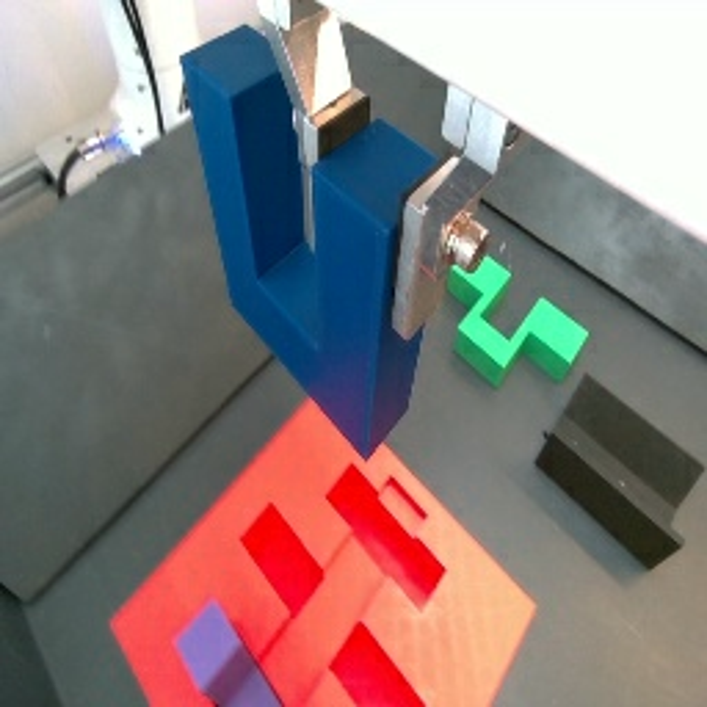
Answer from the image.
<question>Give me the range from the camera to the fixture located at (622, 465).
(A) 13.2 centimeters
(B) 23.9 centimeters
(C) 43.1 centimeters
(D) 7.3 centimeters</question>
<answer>C</answer>
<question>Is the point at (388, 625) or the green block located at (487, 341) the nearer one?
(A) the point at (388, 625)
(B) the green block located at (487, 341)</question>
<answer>A</answer>
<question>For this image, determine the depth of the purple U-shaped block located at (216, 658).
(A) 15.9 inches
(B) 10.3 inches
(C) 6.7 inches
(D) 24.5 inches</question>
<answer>B</answer>
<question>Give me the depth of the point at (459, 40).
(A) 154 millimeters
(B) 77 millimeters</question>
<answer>B</answer>
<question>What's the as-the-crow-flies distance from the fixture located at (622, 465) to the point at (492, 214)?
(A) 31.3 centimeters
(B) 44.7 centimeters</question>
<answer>A</answer>
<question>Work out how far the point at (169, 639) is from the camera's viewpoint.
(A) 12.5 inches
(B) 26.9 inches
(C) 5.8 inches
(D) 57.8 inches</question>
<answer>A</answer>
